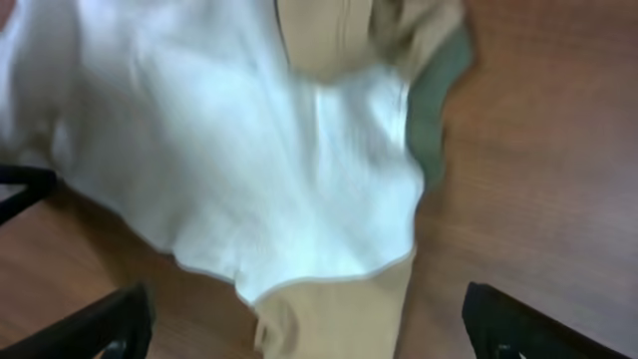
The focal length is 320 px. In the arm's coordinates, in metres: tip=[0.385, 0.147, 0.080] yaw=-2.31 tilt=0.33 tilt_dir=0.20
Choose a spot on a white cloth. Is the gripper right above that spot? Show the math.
White cloth: pixel (246, 163)
Going straight down, the gripper lands at: (360, 205)
Offset right in the picture ~ -0.069 m
Offset up in the picture ~ 0.019 m
Picture right, in the arm's axes = (cos(yaw), sin(yaw)) = (cos(-2.31), sin(-2.31)) = (-0.674, -0.739)
Picture up, in the arm's axes = (-sin(yaw), cos(yaw)) = (0.739, -0.674)
Move = offset right * picture right + offset up * picture up = -0.069 * (-0.674, -0.739) + 0.019 * (0.739, -0.674) = (0.061, 0.038) m
Target = tip + move = (0.385, 0.147) + (0.061, 0.038) = (0.446, 0.185) m
Distance to move = sqrt(0.061**2 + 0.038**2) = 0.072 m
Lined up (within 0.02 m)? 0.072 >= 0.02, so no
